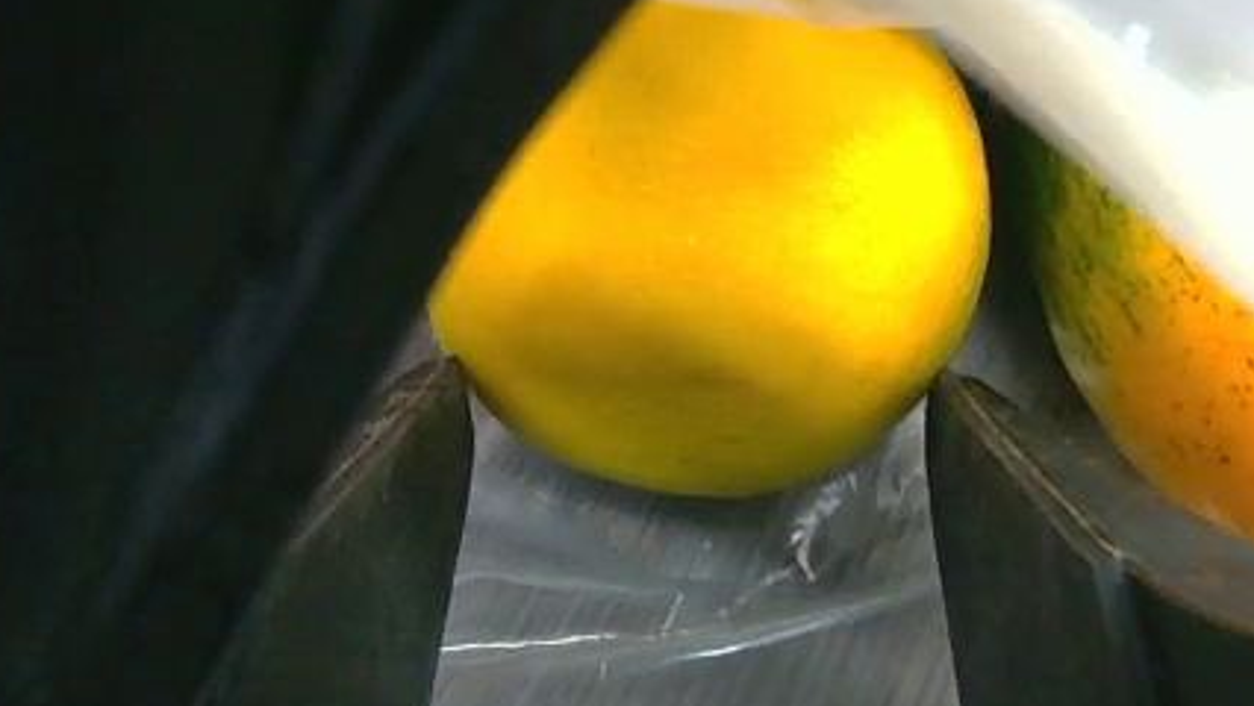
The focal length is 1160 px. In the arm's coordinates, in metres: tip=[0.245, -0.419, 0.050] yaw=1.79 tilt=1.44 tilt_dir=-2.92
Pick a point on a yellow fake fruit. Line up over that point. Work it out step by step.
Yellow fake fruit: at (716, 277)
Spot straight below the gripper: (695, 392)
Gap right in the picture ~ 0.003 m
Gap up in the picture ~ 0.001 m
Picture right, in the arm's axes = (cos(yaw), sin(yaw)) = (cos(1.79), sin(1.79)) = (-0.217, 0.976)
Picture up, in the arm's axes = (-sin(yaw), cos(yaw)) = (-0.976, -0.217)
Move = gap right * picture right + gap up * picture up = 0.003 * (-0.217, 0.976) + 0.001 * (-0.976, -0.217) = (-0.002, 0.003) m
Target = tip + move = (0.245, -0.419) + (-0.002, 0.003) = (0.243, -0.416) m
Length of the move = sqrt((-0.002)**2 + 0.003**2) = 0.004 m
Already lined up (within 0.02 m)? 0.004 < 0.02, so yes
